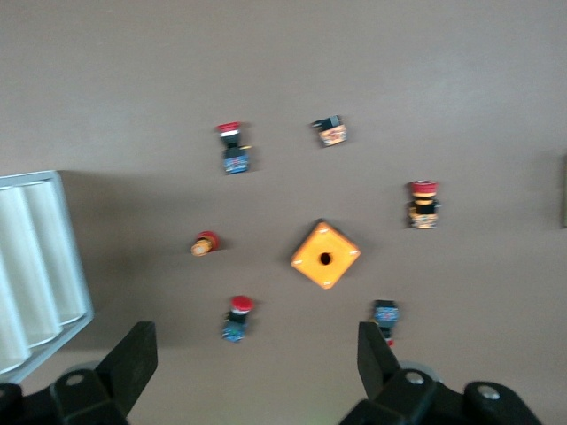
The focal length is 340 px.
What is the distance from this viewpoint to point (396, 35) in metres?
0.513

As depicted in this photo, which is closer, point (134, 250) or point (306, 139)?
point (306, 139)

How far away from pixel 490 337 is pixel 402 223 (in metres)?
0.276

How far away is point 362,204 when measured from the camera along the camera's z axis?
576mm

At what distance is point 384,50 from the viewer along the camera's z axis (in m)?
0.519

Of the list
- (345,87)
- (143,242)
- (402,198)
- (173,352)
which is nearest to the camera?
(345,87)

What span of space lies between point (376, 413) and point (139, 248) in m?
0.606

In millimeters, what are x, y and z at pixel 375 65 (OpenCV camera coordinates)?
(137, -231, 524)

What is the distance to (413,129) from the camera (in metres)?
0.543

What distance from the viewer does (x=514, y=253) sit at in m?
0.581

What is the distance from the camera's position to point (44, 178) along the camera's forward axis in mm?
564

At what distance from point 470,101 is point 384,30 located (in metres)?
0.172

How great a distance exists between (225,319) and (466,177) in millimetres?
487

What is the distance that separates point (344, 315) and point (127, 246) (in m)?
0.413

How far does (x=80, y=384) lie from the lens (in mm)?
101

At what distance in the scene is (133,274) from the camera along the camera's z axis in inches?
24.83

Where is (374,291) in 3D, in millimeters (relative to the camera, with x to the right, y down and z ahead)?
(158, 135, 612)

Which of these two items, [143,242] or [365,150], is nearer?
[365,150]

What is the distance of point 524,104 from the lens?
525mm

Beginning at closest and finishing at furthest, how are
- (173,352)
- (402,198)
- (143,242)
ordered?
(402,198) < (143,242) < (173,352)

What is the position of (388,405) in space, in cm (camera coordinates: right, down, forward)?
(2.7, 5.0, 9.0)

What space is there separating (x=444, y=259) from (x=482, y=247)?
0.216 ft
